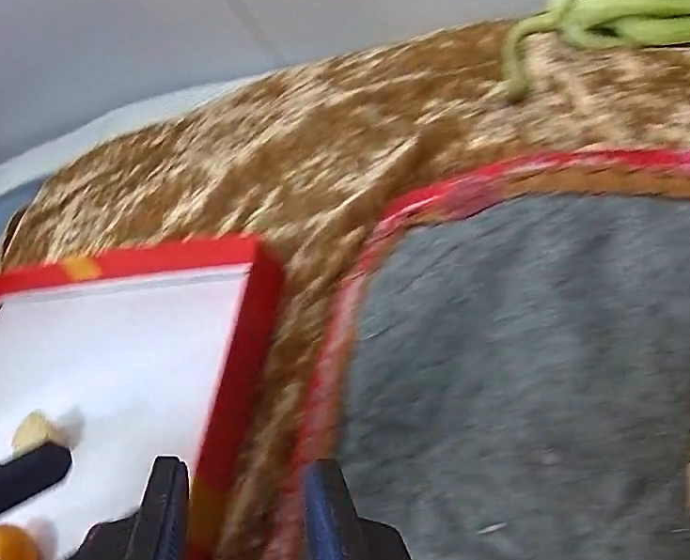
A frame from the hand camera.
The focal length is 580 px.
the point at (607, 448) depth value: 0.174 m.
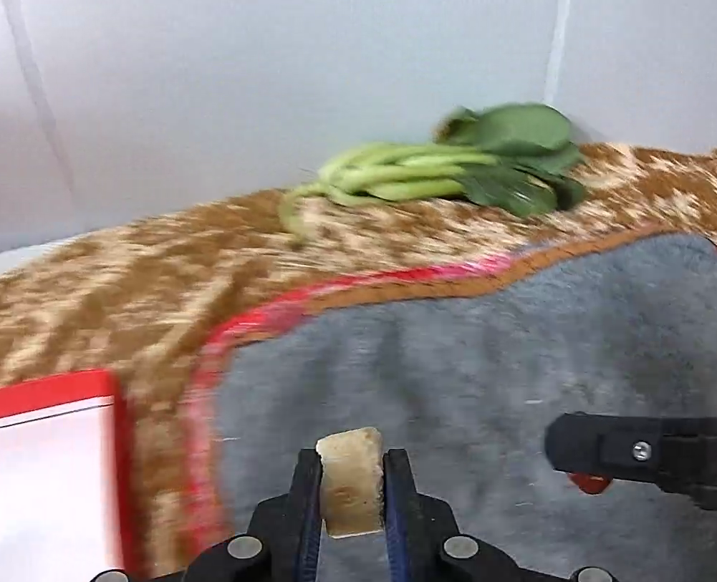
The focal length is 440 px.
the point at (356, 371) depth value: 0.209 m.
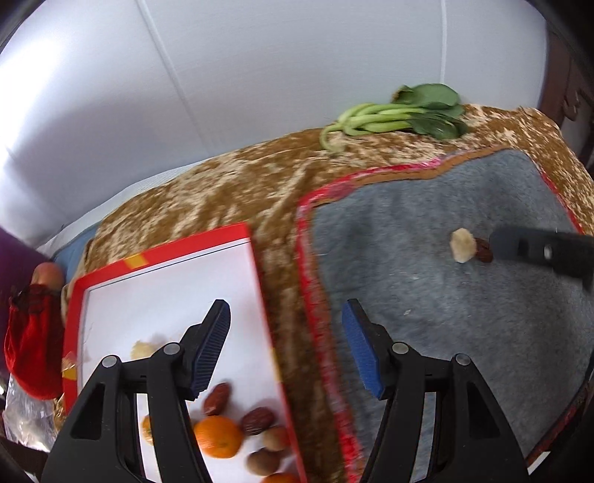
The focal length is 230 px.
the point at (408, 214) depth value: 0.195 m.
